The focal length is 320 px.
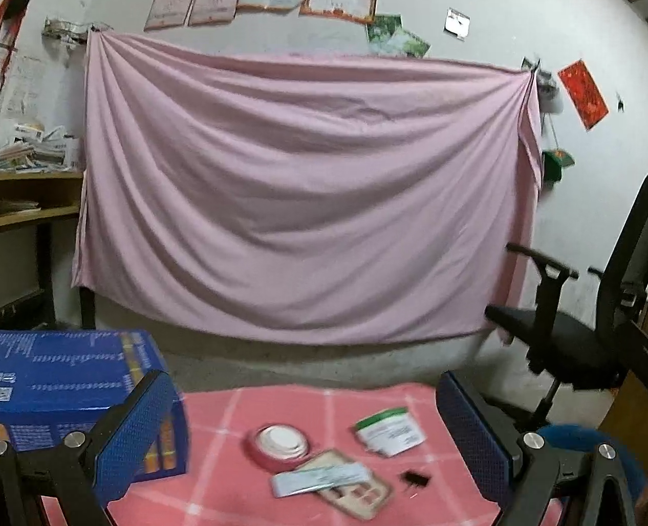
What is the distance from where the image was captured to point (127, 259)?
93.3 centimetres

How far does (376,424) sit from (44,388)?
29.0cm

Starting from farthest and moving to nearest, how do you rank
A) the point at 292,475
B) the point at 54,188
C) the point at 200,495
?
1. the point at 54,188
2. the point at 292,475
3. the point at 200,495

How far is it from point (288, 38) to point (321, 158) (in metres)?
0.496

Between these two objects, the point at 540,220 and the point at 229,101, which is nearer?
the point at 229,101

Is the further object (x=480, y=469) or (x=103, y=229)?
(x=103, y=229)

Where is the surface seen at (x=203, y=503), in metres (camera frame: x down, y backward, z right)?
(0.166, -0.158, -0.080)

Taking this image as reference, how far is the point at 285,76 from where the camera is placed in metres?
0.911

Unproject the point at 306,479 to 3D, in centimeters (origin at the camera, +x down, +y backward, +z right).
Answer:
(16.5, -19.9, -1.0)

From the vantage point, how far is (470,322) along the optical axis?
1149 millimetres

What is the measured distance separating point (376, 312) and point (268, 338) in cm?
39.3

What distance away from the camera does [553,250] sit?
1.112 metres

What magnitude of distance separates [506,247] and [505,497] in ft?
2.710

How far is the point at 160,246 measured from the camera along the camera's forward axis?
37.59 inches

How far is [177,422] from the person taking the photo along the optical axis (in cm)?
17.8

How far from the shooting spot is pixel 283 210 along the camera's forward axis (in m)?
0.996

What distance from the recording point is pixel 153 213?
0.940 metres

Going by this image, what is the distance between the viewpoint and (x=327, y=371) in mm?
1179

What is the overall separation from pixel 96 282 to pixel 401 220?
1147 mm

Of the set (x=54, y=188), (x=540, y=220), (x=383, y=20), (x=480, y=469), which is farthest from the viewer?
(x=540, y=220)

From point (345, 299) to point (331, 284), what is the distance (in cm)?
7.0

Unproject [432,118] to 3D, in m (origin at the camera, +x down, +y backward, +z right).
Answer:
(-0.507, -0.971, 0.385)

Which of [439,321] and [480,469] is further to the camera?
[439,321]
